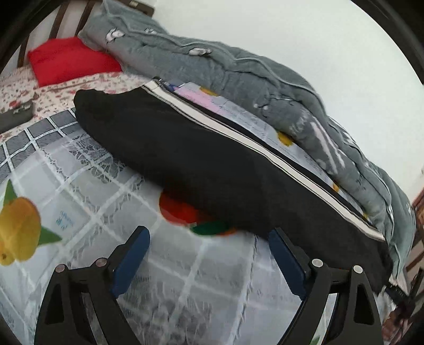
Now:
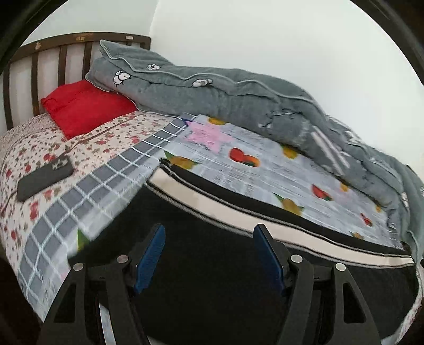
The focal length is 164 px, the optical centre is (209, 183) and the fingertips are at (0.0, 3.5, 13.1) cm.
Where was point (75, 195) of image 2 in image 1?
[21, 140]
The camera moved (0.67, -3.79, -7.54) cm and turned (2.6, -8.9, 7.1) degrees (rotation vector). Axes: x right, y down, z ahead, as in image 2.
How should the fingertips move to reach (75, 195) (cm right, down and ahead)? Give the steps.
Same point in image 1: (21, 140)
Lens distortion: too large to triangulate
Depth by eye ≈ 19.0 cm
Right of the camera ≈ -20.9 cm
Down from the camera ≈ 1.8 cm
From the fingertips = (right, down, depth) - fingertips = (-20.9, 1.8, 19.0) - (0.0, 3.5, 13.1) = (-20.9, -1.7, 5.9) cm
Between the fingers? no
